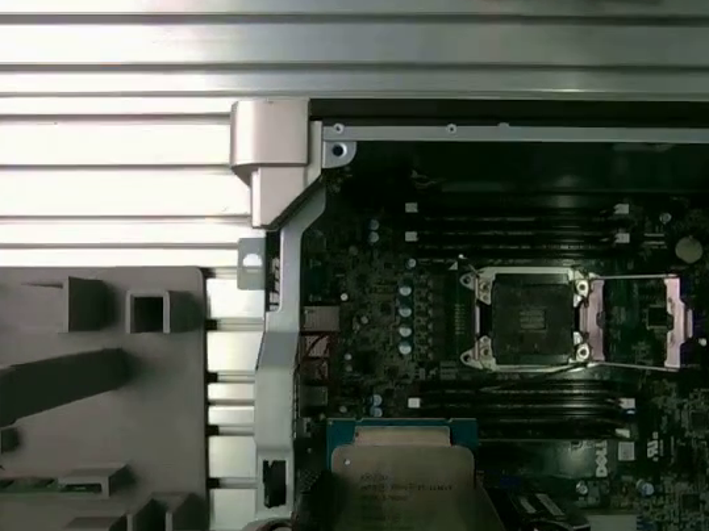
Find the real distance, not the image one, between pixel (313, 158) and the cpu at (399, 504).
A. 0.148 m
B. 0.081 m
A
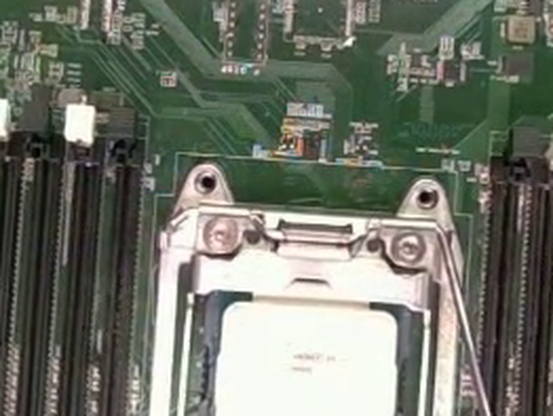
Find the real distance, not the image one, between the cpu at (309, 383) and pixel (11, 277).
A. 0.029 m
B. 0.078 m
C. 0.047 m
B
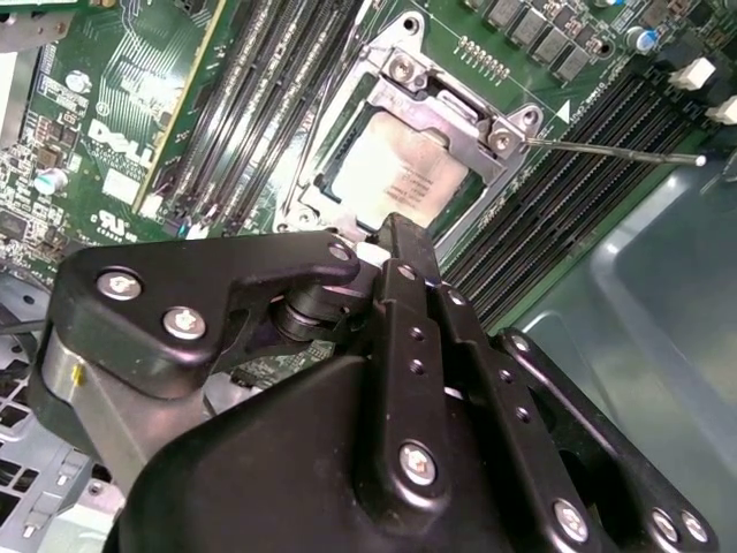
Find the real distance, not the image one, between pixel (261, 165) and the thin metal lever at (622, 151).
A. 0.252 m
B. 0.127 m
B
